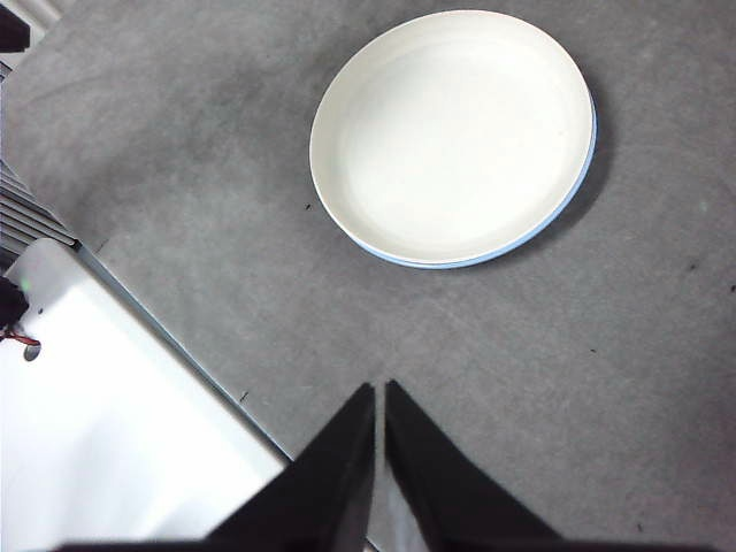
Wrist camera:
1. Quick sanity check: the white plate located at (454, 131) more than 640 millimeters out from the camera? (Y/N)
N
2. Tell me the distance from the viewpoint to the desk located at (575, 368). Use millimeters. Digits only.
317
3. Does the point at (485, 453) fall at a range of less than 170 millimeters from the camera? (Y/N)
N
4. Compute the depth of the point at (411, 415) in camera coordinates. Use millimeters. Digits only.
102
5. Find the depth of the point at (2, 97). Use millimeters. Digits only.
631
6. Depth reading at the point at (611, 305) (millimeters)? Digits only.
323
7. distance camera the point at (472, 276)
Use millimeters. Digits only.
362
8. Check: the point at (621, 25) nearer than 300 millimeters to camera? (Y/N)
N
